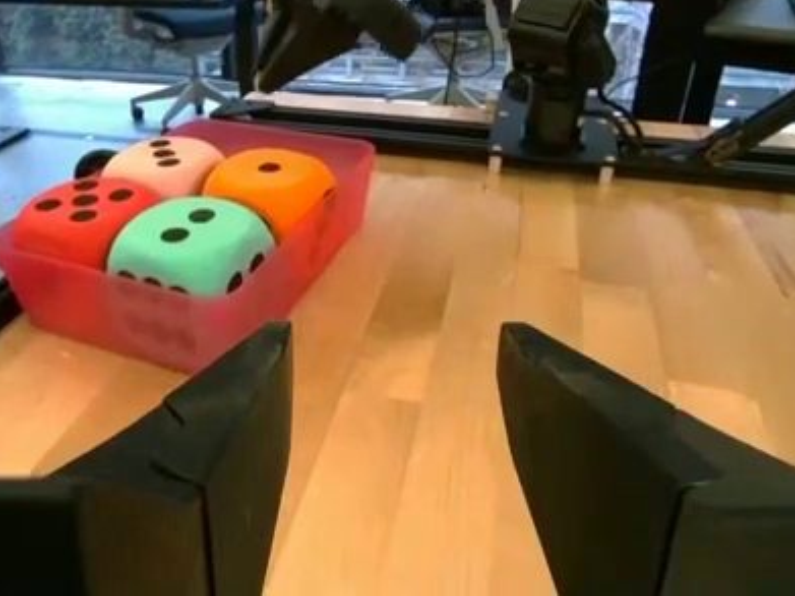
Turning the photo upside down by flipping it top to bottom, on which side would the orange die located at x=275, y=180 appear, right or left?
left
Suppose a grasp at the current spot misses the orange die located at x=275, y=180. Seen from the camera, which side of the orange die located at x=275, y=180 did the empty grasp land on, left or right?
right
